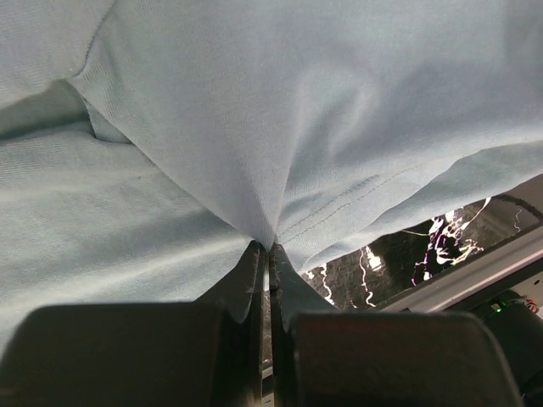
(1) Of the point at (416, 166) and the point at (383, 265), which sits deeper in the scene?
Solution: The point at (383, 265).
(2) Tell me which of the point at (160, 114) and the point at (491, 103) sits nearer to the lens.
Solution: The point at (160, 114).
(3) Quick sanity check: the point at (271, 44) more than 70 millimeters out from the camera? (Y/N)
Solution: Y.
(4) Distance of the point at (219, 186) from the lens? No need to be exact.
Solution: 127 millimeters.
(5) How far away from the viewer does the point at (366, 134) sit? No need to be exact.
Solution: 140 millimeters.
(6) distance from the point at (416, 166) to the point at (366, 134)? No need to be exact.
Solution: 38 millimeters.
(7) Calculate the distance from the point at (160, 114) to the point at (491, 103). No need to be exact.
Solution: 150 millimeters.
